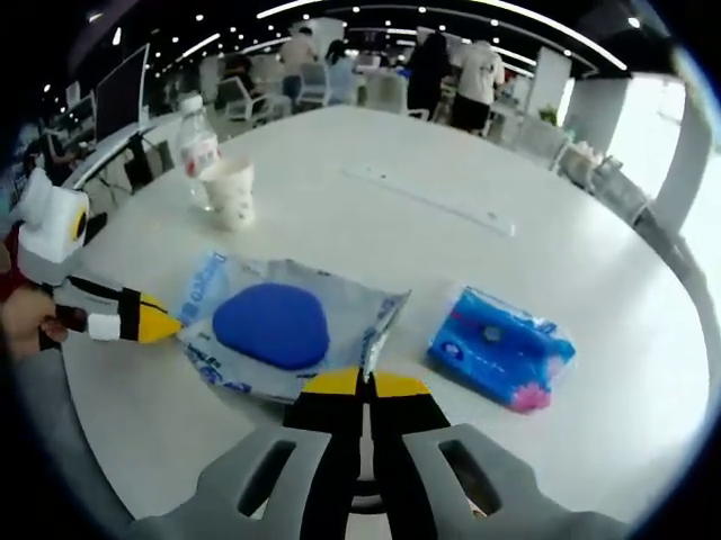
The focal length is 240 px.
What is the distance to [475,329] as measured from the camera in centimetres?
18.1

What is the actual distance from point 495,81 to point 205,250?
2.637 metres

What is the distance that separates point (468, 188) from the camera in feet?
1.306

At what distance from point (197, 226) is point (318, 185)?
197 mm

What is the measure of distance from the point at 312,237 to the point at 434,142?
50.3cm

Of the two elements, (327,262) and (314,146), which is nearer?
(327,262)

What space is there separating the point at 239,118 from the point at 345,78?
127.1 cm

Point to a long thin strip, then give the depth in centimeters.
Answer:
(429, 204), 34.4 centimeters

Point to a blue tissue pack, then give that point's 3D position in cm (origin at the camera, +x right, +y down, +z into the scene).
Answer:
(500, 349), at (11.6, 7.2, 17.2)

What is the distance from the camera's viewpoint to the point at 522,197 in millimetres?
413

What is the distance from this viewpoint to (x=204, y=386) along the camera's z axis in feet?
0.477

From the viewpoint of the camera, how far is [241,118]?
1940mm

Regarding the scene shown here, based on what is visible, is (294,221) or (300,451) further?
(294,221)

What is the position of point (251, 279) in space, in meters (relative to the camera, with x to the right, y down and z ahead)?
(-0.108, 0.014, 0.210)

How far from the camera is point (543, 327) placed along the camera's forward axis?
183 millimetres

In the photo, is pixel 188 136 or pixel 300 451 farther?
pixel 188 136

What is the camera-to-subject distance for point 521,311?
0.219 metres

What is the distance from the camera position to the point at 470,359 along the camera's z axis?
0.169 meters

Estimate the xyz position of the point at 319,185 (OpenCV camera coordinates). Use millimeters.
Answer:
(-73, -127, 359)
